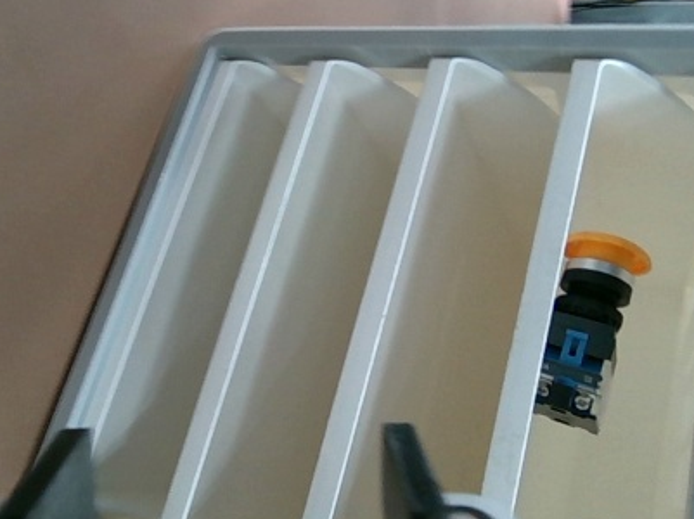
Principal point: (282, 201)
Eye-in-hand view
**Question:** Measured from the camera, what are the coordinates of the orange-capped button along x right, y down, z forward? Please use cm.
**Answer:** (12.4, 5.6, 27.0)

